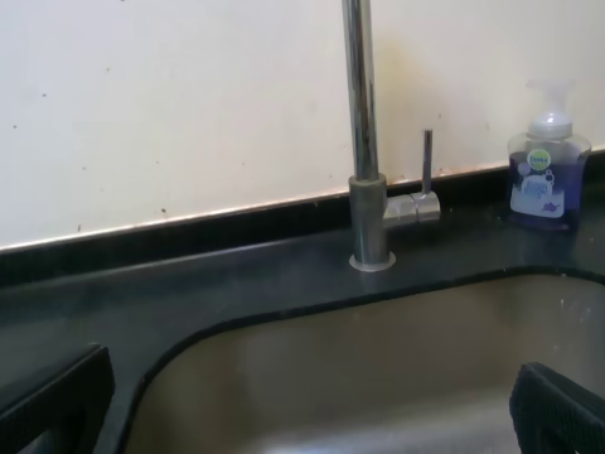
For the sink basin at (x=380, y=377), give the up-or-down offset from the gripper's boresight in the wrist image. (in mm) Down 277 millimeters
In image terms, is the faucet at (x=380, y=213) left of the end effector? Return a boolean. False
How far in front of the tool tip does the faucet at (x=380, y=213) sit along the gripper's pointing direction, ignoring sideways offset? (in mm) About 307 millimeters
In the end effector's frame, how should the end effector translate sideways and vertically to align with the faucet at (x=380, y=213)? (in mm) Right 63 millimeters and down 110 millimeters
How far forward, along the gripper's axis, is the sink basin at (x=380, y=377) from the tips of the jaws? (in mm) About 245 millimeters
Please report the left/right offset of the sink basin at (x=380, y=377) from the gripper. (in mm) Right 69 millimeters
